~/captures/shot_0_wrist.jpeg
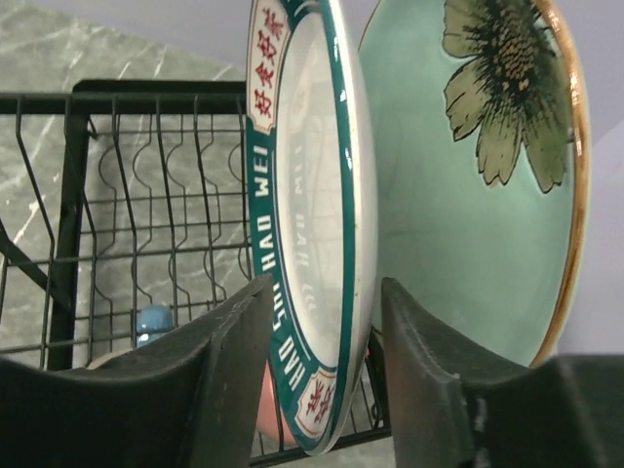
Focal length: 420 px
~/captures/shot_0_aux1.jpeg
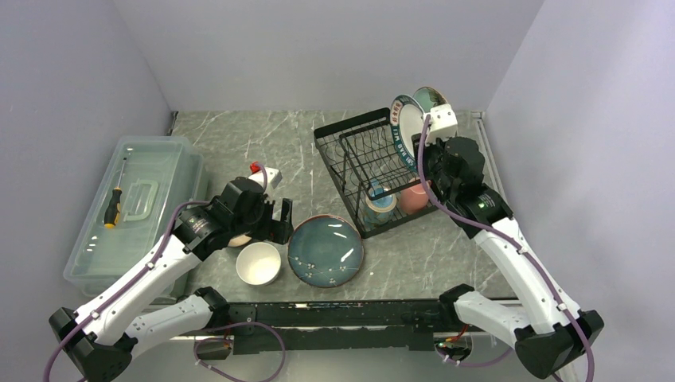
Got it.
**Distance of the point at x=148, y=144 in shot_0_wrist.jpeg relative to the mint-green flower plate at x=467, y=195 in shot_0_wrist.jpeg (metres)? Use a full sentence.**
Taking depth into account, the mint-green flower plate at x=467, y=195 in shot_0_wrist.jpeg and the point at x=148, y=144 in shot_0_wrist.jpeg are 0.434 m apart.

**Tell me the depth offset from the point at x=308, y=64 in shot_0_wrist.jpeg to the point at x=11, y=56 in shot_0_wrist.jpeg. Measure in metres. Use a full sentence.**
Relative to the camera, the point at x=11, y=56 in shot_0_wrist.jpeg is deeper than the point at x=308, y=64 in shot_0_wrist.jpeg by 0.361 m.

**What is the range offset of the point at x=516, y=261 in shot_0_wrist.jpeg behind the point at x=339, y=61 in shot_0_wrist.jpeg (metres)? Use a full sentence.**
The depth of the point at x=516, y=261 in shot_0_wrist.jpeg exceeds that of the point at x=339, y=61 in shot_0_wrist.jpeg by 0.053 m.

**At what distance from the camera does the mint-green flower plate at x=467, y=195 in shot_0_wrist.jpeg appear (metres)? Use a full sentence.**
The mint-green flower plate at x=467, y=195 in shot_0_wrist.jpeg is at a depth of 0.175 m.

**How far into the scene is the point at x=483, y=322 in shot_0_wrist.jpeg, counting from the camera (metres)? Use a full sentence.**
The z-distance from the camera to the point at x=483, y=322 in shot_0_wrist.jpeg is 0.159 m.

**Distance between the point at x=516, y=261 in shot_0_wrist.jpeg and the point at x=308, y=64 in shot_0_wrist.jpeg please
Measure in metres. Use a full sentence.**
As the crow flies, the point at x=516, y=261 in shot_0_wrist.jpeg to the point at x=308, y=64 in shot_0_wrist.jpeg is 0.124 m.

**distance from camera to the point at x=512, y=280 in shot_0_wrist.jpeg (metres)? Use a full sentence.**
Along the camera's viewing axis, the point at x=512, y=280 in shot_0_wrist.jpeg is 0.146 m out.

